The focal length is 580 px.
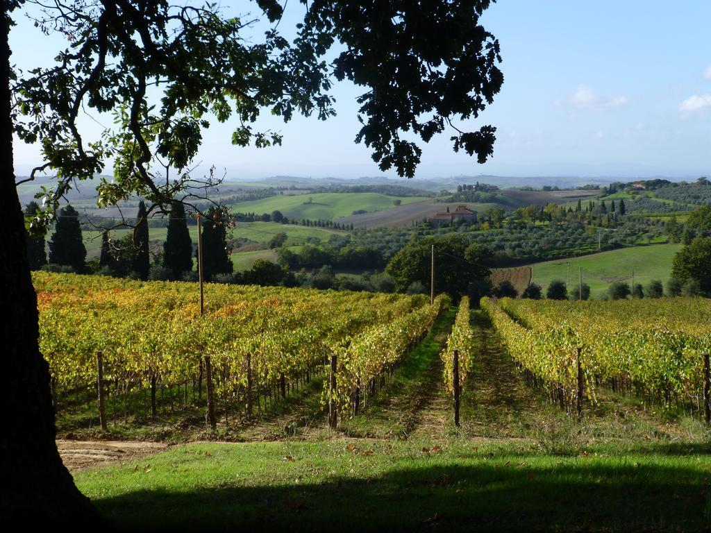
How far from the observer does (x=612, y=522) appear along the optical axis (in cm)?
482

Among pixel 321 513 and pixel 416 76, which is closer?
pixel 321 513

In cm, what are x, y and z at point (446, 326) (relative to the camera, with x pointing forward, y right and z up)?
(4088, 646, -425)

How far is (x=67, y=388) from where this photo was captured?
15695mm

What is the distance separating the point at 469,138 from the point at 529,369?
13.6 m

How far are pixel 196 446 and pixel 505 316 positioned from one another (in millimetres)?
26259

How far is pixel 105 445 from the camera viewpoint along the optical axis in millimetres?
11805

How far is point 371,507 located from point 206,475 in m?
3.19

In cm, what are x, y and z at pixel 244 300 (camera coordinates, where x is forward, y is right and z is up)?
(3603, -695, -210)

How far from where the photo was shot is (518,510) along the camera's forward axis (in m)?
5.22

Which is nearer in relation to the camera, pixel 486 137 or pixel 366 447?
pixel 486 137

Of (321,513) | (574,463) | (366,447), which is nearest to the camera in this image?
(321,513)

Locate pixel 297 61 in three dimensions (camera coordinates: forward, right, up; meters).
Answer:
(8.64, -0.87, 3.07)

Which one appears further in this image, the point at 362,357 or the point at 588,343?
the point at 588,343

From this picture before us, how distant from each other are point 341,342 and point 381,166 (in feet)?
37.2

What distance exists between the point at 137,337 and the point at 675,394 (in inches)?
595

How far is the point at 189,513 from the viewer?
18.1 feet

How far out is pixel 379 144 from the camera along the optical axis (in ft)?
26.8

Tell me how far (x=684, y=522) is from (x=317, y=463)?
4898 mm

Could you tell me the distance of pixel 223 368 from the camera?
15328 mm

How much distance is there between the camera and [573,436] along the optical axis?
10172 mm

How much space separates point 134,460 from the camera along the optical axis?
33.7 ft

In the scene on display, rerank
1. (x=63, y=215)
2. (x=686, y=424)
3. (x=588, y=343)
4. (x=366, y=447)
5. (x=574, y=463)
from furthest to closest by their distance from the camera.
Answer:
(x=63, y=215) → (x=588, y=343) → (x=686, y=424) → (x=366, y=447) → (x=574, y=463)
